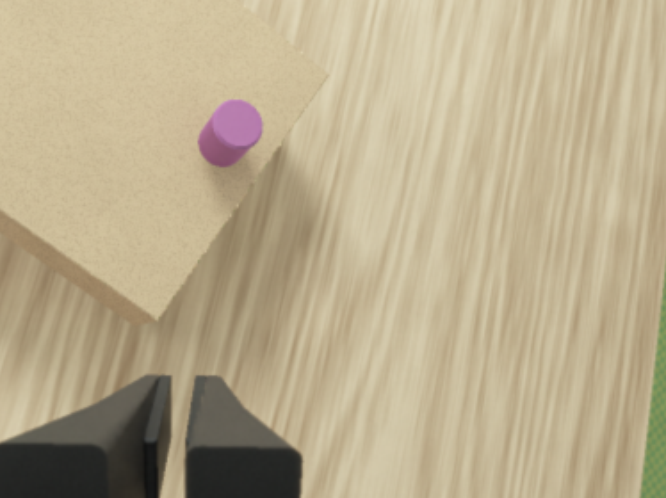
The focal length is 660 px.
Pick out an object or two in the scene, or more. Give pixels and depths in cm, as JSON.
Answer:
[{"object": "box", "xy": [100, 107], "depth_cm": 32.5}, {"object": "cylinder", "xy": [230, 132], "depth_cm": 31.4}]

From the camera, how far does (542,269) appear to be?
1.785ft

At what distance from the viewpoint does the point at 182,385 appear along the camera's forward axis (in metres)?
0.417

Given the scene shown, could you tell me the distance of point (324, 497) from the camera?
0.446 meters

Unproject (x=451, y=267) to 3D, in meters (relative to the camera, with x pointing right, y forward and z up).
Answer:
(0.087, 0.511, -0.014)

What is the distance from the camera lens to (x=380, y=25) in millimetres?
516

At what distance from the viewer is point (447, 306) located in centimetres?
50.5

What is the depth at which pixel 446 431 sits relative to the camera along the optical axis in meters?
0.490

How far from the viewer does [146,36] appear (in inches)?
13.40

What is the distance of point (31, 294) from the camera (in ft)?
1.269
